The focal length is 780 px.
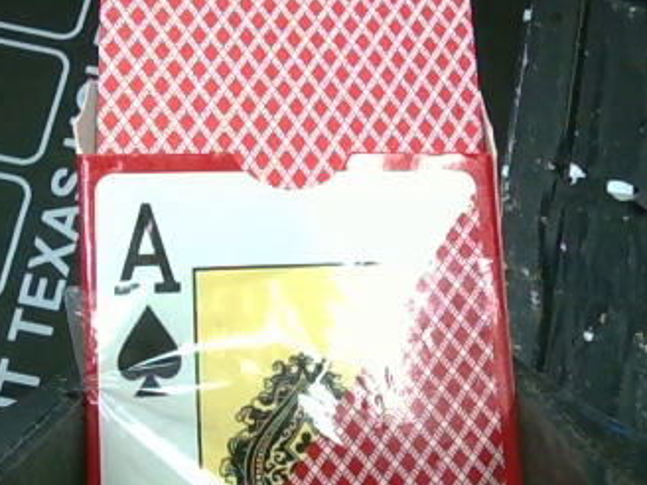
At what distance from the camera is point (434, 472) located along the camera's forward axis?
0.112 meters

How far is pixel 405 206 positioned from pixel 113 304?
0.153 feet

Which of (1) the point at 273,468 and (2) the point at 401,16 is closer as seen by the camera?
(1) the point at 273,468

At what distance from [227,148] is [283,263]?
0.020 metres

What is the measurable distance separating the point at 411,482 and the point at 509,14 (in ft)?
1.380

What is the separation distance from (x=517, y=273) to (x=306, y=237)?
1.136 ft

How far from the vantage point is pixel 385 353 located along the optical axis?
0.115 metres

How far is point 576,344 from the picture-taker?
433 millimetres

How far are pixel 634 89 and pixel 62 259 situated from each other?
353mm

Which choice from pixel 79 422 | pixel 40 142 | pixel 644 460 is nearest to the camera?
pixel 644 460

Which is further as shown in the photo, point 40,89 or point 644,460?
point 40,89

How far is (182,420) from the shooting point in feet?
0.358

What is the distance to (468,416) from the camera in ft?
0.377

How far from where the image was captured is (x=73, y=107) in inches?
17.27

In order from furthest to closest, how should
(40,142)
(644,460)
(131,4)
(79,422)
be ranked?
1. (40,142)
2. (131,4)
3. (79,422)
4. (644,460)

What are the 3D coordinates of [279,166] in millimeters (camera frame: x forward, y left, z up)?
(121, 7, 12)

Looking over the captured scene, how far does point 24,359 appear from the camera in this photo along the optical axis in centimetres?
39.9

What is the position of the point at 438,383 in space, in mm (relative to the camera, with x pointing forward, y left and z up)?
(115, -17, -21)

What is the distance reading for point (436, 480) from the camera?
112mm

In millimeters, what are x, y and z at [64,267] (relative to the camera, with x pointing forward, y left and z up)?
(413, 139, -13)

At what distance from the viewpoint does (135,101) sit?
121mm

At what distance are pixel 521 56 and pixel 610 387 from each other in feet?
0.665

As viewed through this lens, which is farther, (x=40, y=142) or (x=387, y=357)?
(x=40, y=142)
